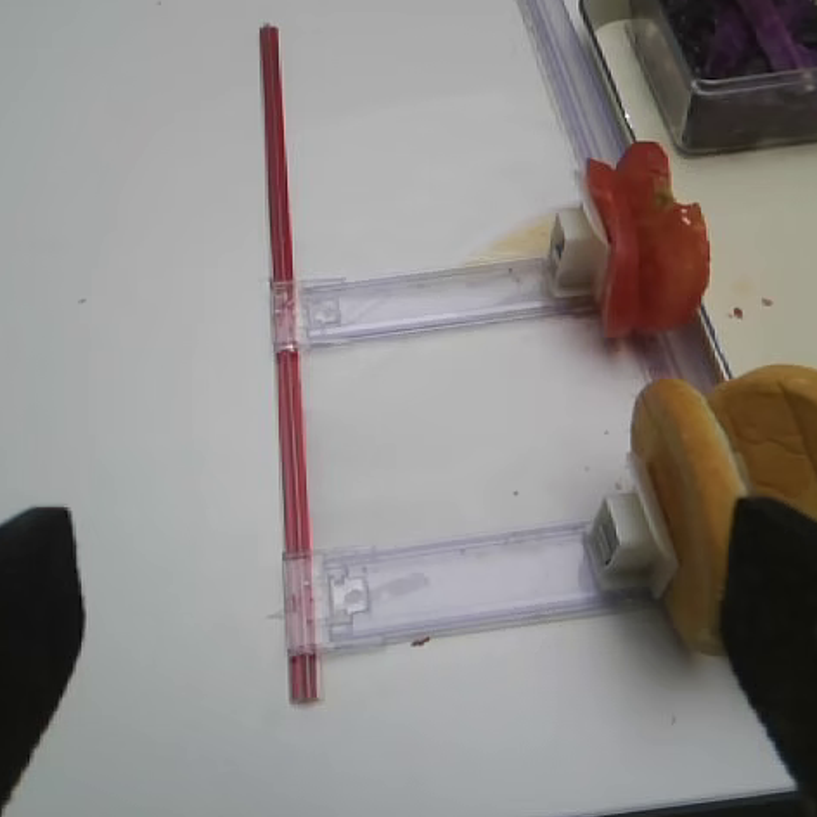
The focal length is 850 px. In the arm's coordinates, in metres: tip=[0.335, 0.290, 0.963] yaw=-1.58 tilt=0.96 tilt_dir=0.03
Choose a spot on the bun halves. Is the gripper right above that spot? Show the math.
Bun halves: pixel (786, 468)
Where the gripper would land: (425, 779)
Offset right in the image ~ 0.120 m
Offset up in the image ~ 0.081 m
Image right, in the arm's axes = (cos(yaw), sin(yaw)) = (cos(-1.58), sin(-1.58)) = (-0.009, -1.000)
Image up, in the arm's axes = (-sin(yaw), cos(yaw)) = (1.000, -0.009)
Move = offset right * image right + offset up * image up = 0.120 * (-0.009, -1.000) + 0.081 * (1.000, -0.009) = (0.080, -0.121) m
New position = tip + move = (0.335, 0.290) + (0.080, -0.121) = (0.415, 0.169) m
Length of the move = sqrt(0.080**2 + (-0.121)**2) = 0.145 m
Lined up (within 0.02 m)? 0.145 >= 0.02, so no
